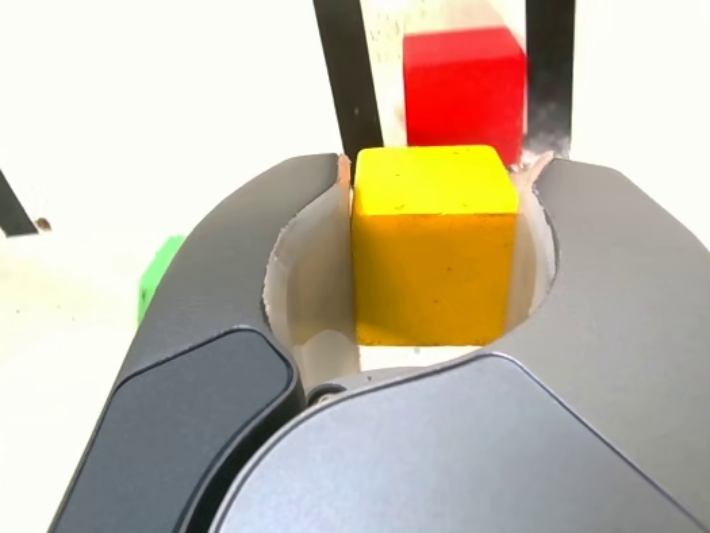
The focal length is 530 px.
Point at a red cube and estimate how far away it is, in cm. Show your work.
Location: (465, 91)
Edge pixels: (405, 96), (525, 96)
Size in pixels = 525 - 405 = 120 px
Actual size ~ 4.0 cm
Depth = focal length * actual size / size in pixels = 530 * 4.0 / 120 = 17.7 cm
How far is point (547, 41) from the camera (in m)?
0.203
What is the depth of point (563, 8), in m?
0.197
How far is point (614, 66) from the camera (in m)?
0.206
